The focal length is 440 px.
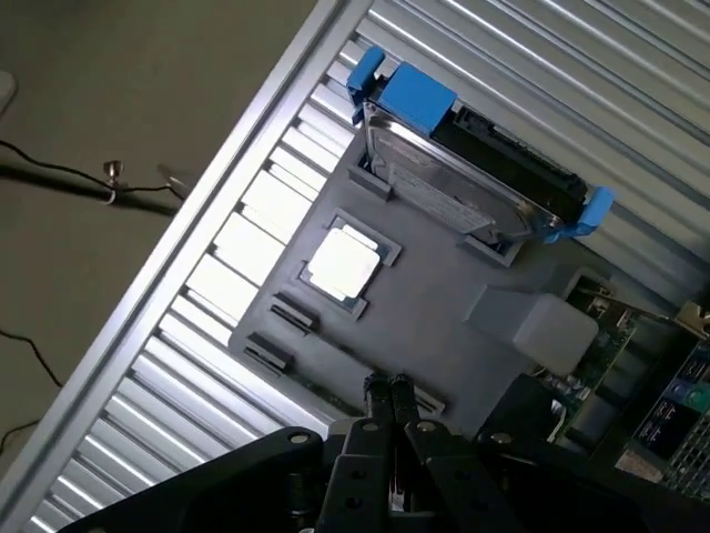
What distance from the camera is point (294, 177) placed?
1.118 feet

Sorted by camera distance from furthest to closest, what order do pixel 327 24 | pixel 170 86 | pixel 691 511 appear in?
pixel 170 86 → pixel 327 24 → pixel 691 511

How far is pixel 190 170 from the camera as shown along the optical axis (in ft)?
3.964

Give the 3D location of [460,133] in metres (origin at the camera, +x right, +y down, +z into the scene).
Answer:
(0.043, -0.056, 0.176)

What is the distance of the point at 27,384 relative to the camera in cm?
123.7

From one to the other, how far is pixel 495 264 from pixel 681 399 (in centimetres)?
14.9

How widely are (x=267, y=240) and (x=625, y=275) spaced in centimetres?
27.3

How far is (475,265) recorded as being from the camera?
32.0 cm

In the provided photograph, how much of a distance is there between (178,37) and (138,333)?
46.43 inches

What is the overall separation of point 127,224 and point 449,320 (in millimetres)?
1156

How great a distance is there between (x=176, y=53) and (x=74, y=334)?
0.846 m

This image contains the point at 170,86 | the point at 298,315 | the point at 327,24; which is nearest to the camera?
the point at 298,315

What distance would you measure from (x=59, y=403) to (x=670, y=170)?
0.509 meters

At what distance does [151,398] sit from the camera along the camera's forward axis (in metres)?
0.347

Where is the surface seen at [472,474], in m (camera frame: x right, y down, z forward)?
(0.023, 0.040, 0.085)

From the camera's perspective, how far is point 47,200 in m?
1.248

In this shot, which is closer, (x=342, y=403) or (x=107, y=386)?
(x=342, y=403)

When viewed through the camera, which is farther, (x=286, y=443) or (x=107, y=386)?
(x=107, y=386)

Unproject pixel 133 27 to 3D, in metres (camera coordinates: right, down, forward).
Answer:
(-0.632, -0.701, 1.238)

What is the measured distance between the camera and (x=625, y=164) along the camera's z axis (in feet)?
1.068

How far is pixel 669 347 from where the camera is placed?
0.306 metres

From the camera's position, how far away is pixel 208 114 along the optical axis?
1208 mm

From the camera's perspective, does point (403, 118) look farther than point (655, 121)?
No
